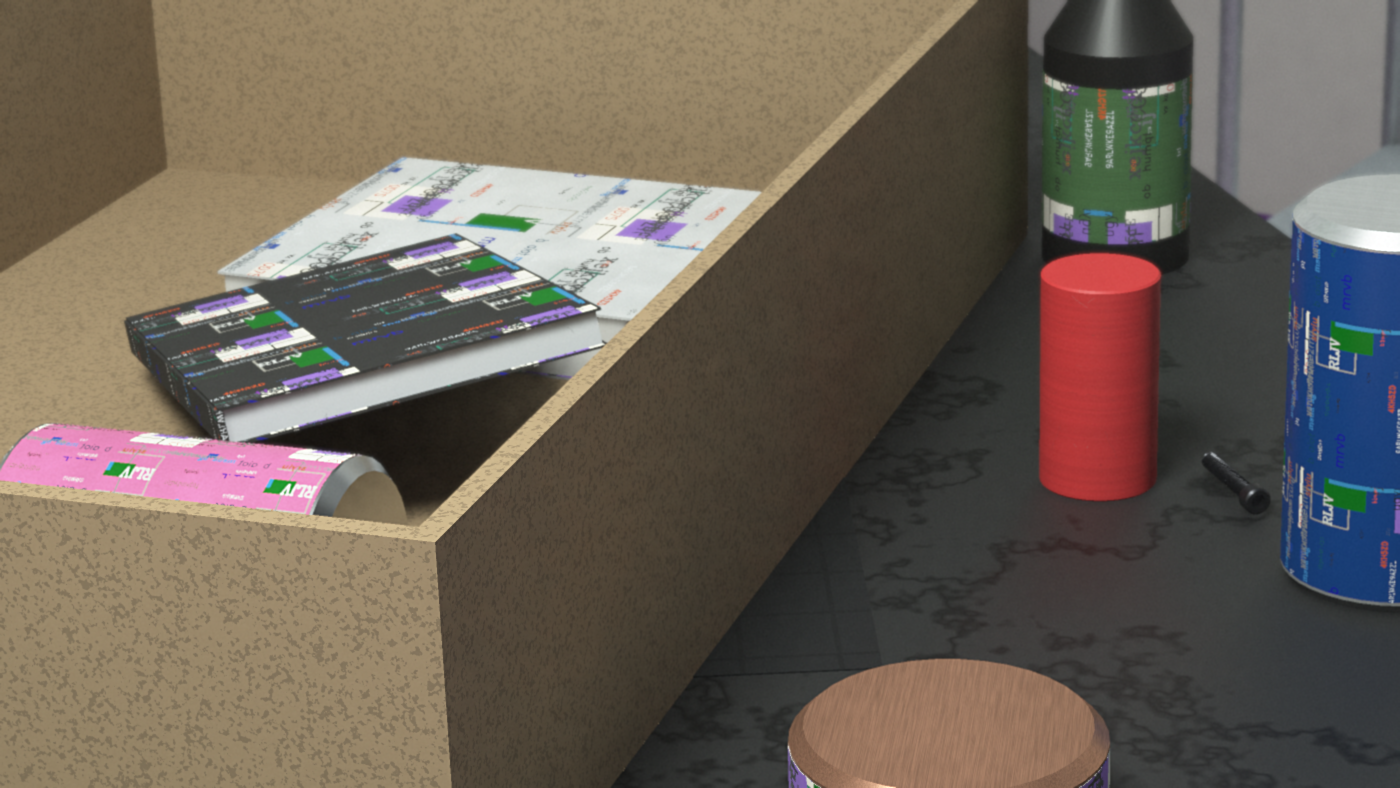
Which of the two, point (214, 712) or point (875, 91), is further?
point (875, 91)

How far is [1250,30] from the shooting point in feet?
13.857

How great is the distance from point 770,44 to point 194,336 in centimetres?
31.5

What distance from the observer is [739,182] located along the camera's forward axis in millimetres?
1365

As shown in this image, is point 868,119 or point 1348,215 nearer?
point 1348,215

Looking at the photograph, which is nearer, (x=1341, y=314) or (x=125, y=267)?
(x=1341, y=314)

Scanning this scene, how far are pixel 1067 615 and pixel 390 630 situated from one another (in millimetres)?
287

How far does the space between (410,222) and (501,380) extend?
117 millimetres

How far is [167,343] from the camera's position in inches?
44.59

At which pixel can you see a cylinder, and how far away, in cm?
(1099,376), 106.3 cm

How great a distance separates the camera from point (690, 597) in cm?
95.8

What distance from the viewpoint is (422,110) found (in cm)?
140.2

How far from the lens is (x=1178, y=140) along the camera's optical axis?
50.10 inches

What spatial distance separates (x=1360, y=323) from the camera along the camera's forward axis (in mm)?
960

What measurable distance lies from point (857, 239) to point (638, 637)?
0.744 ft

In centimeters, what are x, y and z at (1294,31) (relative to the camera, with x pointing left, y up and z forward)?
(-76.7, 46.8, 418.8)

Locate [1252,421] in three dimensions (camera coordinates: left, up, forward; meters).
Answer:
(-0.194, -0.010, 1.141)

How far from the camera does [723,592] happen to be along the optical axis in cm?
98.8
